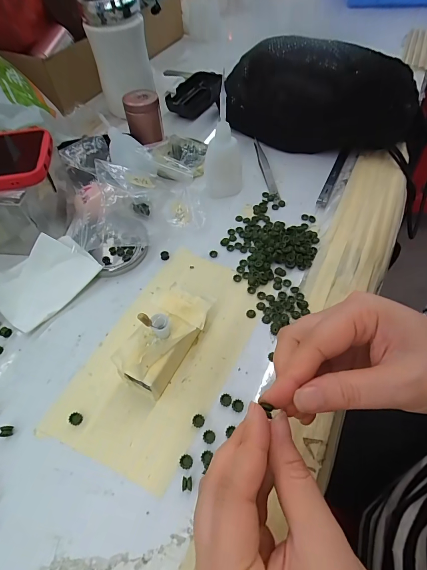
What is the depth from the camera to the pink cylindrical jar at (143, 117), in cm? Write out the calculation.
Edges: (138, 89), (150, 144)
Real span across the line of sight ≈ 7.3 cm
Span in pixels = √((150 − 138)² + (144 − 89)²) = 56 px
Focal length ≈ 320 px
Distance from the camera = focal length × real span ÷ span in pixels = 320 × 7.3 ÷ 56 = 41.7 cm
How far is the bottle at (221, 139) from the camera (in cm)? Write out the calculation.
Edges: (224, 69), (223, 197)
Real span across the line of sight ≈ 13.9 cm
Span in pixels = √((224 − 223)² + (197 − 69)²) = 128 px
Distance from the camera = focal length × real span ÷ span in pixels = 320 × 13.9 ÷ 128 = 34.8 cm
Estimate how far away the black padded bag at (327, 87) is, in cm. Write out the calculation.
Edges: (226, 94), (419, 94)
Real span across the line of sight ≈ 24.2 cm
Span in pixels = 419 − 226 = 193 px
Distance from the camera = focal length × real span ÷ span in pixels = 320 × 24.2 ÷ 193 = 40.1 cm
